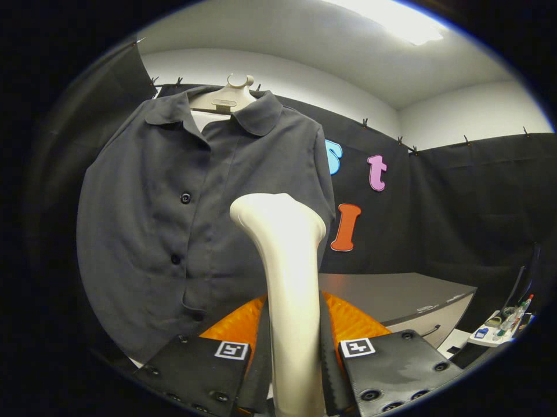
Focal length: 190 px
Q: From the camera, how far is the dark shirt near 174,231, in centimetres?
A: Somewhere near 23.1 cm.
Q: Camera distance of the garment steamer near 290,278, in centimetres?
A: I'd say 11.0 cm.
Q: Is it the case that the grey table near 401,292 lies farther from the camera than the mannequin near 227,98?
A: Yes
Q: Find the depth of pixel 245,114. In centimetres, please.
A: It's 27.1 cm away.
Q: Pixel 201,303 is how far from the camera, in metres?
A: Close to 0.223 m.
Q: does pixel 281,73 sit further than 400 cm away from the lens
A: No
